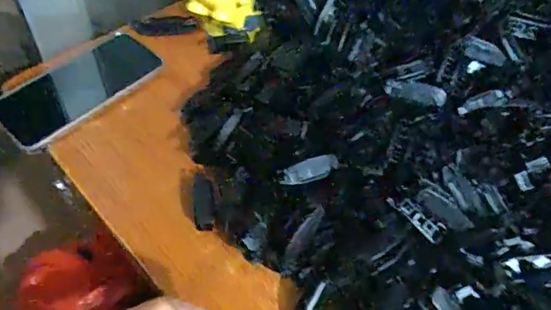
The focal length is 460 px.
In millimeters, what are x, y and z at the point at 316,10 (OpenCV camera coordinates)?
(44, -160, 504)

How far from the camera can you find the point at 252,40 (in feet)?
1.74

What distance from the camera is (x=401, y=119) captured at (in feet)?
1.27

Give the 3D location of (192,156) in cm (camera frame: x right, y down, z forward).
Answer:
(-7.9, 0.1, 43.7)

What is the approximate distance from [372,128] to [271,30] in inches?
8.08

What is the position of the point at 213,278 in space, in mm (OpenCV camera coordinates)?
(-51, 100, 389)

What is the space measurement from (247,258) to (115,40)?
28.6 centimetres

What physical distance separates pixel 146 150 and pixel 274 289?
0.610ft

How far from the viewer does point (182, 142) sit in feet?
1.47

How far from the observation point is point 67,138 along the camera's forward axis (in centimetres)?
44.5

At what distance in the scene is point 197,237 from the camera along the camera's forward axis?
0.40 m

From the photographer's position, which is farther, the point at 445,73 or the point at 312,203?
the point at 445,73

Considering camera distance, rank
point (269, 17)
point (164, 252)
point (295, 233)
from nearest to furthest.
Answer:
point (295, 233) < point (164, 252) < point (269, 17)

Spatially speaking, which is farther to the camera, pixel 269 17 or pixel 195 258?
pixel 269 17

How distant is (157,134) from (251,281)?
0.578 feet

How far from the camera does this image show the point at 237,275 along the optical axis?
0.38m

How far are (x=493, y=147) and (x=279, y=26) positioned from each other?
0.854 ft

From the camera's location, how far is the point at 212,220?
40.0 cm

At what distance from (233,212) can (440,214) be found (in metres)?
0.16

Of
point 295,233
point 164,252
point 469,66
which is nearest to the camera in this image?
point 295,233

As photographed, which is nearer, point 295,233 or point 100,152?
point 295,233

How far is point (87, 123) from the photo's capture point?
449mm

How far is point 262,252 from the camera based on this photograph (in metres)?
0.38
